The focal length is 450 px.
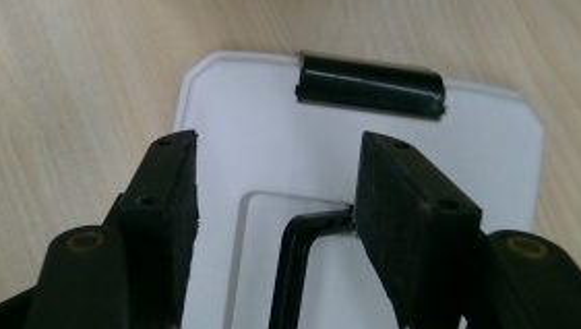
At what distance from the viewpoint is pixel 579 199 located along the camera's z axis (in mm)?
269

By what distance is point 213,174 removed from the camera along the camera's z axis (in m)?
0.218

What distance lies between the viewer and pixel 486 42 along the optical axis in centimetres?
25.0

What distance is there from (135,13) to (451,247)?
204mm

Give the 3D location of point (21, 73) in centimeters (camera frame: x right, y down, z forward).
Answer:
(-14.2, -4.8, 21.9)

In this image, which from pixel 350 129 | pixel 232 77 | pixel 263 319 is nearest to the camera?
pixel 232 77

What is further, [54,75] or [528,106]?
[528,106]

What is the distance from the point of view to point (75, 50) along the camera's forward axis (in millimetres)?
221

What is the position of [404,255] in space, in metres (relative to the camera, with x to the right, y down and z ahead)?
(0.019, 0.016, 0.082)

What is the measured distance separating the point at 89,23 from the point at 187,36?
2.04 inches

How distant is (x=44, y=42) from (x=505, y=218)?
265 mm

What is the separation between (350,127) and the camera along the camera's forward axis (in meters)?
0.228

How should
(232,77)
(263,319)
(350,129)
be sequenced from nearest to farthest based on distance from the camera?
(232,77) → (350,129) → (263,319)

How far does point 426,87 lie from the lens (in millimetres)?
219

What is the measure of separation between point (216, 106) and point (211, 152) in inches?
0.87

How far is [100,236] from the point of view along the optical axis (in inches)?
2.63

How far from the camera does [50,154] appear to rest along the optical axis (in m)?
0.226

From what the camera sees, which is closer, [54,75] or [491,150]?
[54,75]

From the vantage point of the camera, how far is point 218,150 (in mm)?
214

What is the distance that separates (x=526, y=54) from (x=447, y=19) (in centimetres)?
4.7

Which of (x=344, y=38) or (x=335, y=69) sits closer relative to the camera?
(x=335, y=69)

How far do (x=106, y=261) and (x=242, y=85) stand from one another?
0.508 ft

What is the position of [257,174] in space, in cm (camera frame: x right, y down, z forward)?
(-1.7, 0.5, 22.2)
